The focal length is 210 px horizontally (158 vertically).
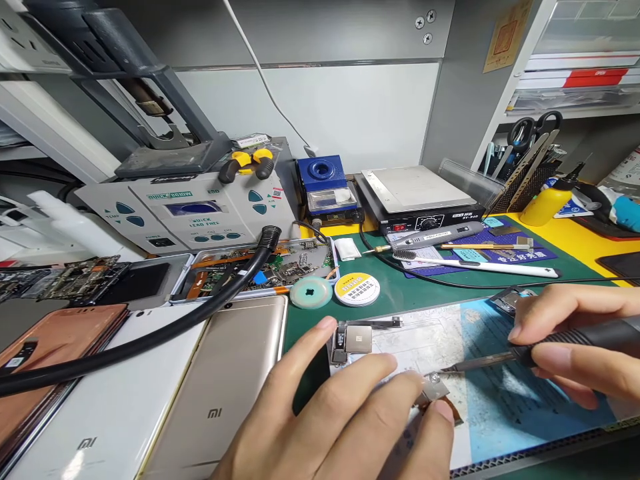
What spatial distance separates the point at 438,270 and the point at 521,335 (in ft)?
0.475

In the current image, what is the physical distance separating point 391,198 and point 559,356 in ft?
0.888

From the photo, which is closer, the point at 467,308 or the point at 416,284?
the point at 467,308

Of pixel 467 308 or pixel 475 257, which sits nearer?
pixel 467 308

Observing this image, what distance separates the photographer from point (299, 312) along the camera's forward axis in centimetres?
23.6

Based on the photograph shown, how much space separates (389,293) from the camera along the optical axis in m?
0.228

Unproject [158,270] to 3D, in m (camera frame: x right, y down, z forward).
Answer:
(-0.196, 0.051, 0.310)

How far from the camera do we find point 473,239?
26.8 cm

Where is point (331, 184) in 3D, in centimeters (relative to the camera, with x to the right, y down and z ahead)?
(2.2, -12.1, 35.0)

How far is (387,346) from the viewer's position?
153mm

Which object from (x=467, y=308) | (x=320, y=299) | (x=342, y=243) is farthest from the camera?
(x=342, y=243)

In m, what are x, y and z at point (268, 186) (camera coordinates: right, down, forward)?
(-0.052, -0.077, 0.246)

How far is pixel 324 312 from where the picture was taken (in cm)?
23.0

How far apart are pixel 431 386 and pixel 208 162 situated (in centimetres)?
32.8

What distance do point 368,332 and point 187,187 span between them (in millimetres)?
252

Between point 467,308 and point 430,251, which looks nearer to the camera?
point 467,308

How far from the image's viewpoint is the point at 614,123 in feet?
1.045

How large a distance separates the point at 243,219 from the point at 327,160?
6.89 inches

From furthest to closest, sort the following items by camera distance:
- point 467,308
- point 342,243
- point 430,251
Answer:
point 342,243
point 430,251
point 467,308

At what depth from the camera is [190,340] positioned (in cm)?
21.7

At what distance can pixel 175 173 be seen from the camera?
248 mm

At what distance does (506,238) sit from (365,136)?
55.3 centimetres

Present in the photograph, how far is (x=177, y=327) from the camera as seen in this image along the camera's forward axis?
0.213 m
